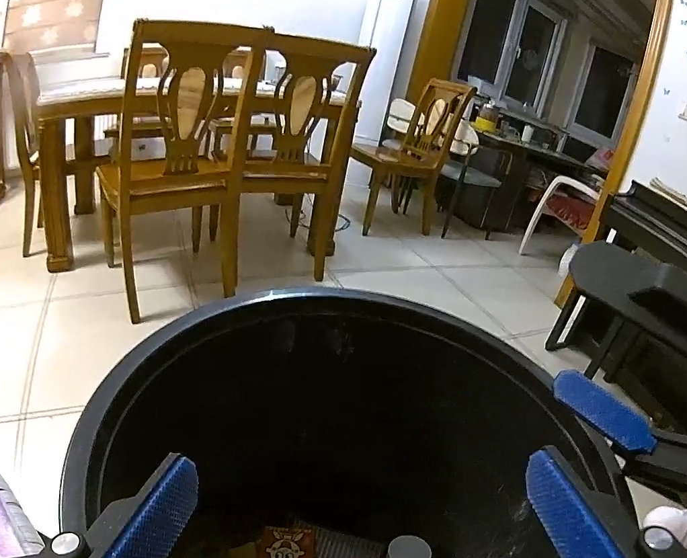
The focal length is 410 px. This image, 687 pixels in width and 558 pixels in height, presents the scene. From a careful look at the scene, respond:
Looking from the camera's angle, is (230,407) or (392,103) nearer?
(230,407)

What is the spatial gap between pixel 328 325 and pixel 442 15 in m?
3.785

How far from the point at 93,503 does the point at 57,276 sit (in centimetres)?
188.3

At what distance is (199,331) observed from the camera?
9.22 inches

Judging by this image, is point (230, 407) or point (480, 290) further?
point (480, 290)

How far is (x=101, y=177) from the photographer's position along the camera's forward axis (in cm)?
141.6

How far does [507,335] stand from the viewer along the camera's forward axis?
5.958 ft

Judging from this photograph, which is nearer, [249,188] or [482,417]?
[482,417]

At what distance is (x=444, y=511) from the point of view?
0.308 meters

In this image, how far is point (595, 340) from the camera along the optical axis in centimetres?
175.3

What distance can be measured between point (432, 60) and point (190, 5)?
2095 mm

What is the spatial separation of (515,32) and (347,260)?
142.04 inches

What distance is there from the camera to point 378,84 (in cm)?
318.1

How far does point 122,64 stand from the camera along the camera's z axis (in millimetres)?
2527

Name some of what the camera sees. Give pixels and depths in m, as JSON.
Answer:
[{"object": "black bin", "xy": [304, 308], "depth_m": 0.276}, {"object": "dining chairs", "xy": [197, 134], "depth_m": 1.278}]

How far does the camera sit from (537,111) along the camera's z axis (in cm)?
426.2

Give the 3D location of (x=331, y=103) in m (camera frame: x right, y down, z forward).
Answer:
(-0.053, -0.729, 1.615)

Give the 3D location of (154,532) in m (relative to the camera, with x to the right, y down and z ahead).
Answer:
(-0.047, 0.059, 0.080)
